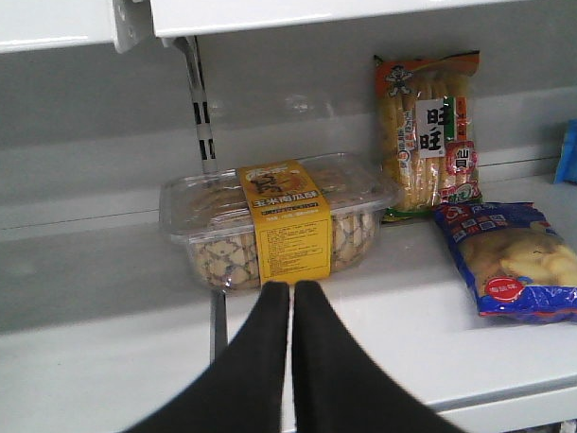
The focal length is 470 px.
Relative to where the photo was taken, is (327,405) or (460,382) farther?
(460,382)

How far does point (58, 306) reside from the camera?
49.2cm

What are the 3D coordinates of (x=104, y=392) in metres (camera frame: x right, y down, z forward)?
(-0.146, 0.140, 0.383)

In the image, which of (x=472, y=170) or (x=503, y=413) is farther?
(x=472, y=170)

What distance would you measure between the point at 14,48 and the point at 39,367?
11.78 inches

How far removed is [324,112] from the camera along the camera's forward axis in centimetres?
61.5

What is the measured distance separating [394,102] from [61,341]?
0.444m

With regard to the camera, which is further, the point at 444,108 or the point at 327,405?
the point at 444,108

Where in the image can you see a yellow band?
[273, 219]

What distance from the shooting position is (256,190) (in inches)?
19.19

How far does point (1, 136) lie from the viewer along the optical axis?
579mm

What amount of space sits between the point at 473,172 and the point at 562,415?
1.017ft

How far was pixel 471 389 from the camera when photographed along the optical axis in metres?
0.351

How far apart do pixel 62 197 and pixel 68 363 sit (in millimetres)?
280

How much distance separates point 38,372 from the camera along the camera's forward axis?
410 mm

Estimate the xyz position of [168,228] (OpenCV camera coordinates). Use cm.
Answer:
(-11.2, 1.1, 44.3)

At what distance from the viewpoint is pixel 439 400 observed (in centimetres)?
34.8

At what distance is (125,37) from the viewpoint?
0.736ft
